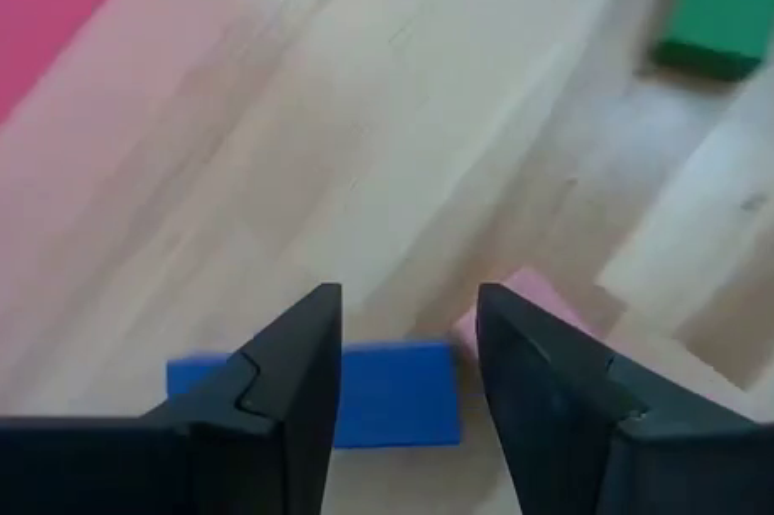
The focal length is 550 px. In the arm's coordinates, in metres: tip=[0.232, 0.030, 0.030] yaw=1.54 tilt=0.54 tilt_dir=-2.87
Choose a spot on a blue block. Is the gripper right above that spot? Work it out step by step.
Blue block: pixel (397, 389)
Where the gripper would land: (429, 309)
Error right in the image ≈ -0.006 m
Error up in the image ≈ -0.018 m
Image right, in the arm's axes = (cos(yaw), sin(yaw)) = (cos(1.54), sin(1.54)) = (0.031, 1.000)
Image up, in the arm's axes = (-sin(yaw), cos(yaw)) = (-1.000, 0.031)
Move = error right * image right + error up * image up = -0.006 * (0.031, 1.000) + (-0.018) * (-1.000, 0.031) = (0.018, -0.007) m
Target = tip + move = (0.232, 0.030) + (0.018, -0.007) = (0.250, 0.023) m
Length of the move = sqrt(0.018^2 + (-0.007)^2) = 0.019 m
Lined up (within 0.02 m)? 0.019 < 0.02, so yes
